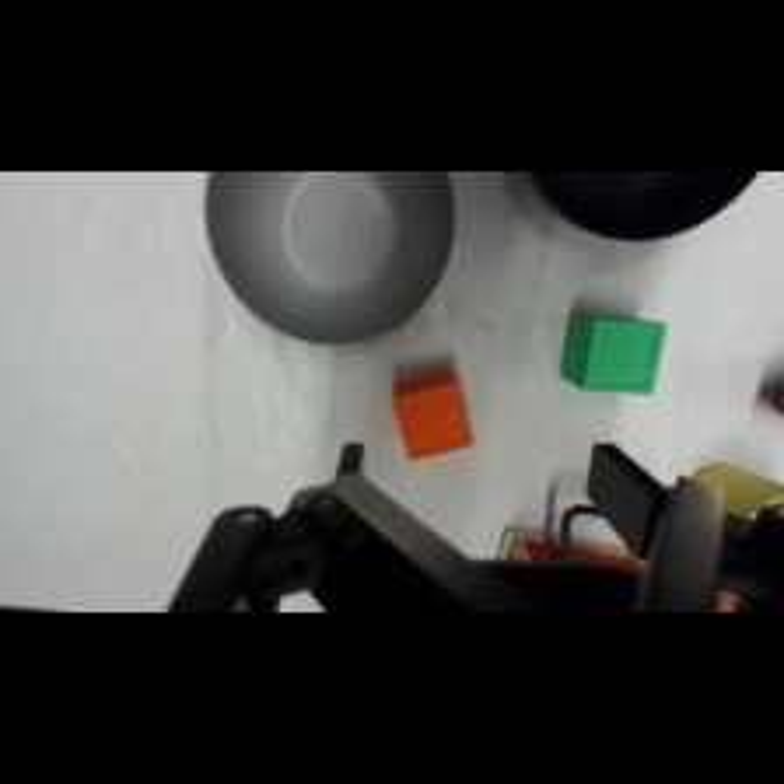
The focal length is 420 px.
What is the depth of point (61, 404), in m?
0.40
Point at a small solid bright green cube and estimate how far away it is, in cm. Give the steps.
Pixel: (603, 355)
Opposite edges: (611, 388), (616, 319)
Apparent size = √((616 − 611)² + (388 − 319)²) = 69 px
Actual size ≈ 5.5 cm
Distance = focal length × actual size / apparent size = 420 × 5.5 / 69 = 33.5 cm
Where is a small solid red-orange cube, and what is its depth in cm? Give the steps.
Pixel: (432, 411)
Opposite edges: (399, 425), (464, 409)
Apparent size = √((464 − 399)² + (425 − 409)²) = 67 px
Actual size ≈ 5.4 cm
Distance = focal length × actual size / apparent size = 420 × 5.4 / 67 = 33.9 cm
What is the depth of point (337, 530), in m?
0.10
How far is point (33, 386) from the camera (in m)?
0.39
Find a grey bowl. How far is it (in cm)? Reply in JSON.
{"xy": [323, 257], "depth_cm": 36.2}
